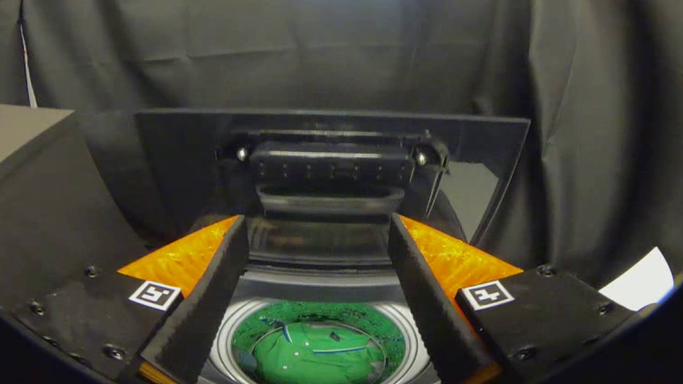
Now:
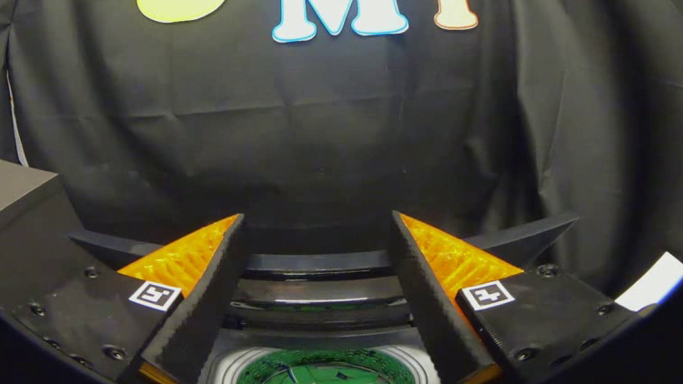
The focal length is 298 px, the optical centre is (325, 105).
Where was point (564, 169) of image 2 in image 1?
[566, 136]
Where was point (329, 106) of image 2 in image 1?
[341, 52]
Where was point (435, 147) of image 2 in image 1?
[442, 101]
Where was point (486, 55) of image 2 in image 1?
[500, 15]
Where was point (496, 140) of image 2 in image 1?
[503, 100]
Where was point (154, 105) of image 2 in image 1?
[168, 49]
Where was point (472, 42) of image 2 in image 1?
[487, 1]
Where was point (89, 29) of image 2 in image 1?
out of view
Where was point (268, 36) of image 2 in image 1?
out of view
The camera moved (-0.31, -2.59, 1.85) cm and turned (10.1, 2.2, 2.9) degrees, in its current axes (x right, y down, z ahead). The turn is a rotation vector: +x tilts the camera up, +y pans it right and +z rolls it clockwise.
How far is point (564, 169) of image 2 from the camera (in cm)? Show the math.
In image 1: (566, 136)
Lens distortion: too large to triangulate
Estimated depth: about 58.3 cm
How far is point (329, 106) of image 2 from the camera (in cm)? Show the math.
In image 1: (341, 52)
Lens distortion: too large to triangulate
Estimated depth: about 78.4 cm
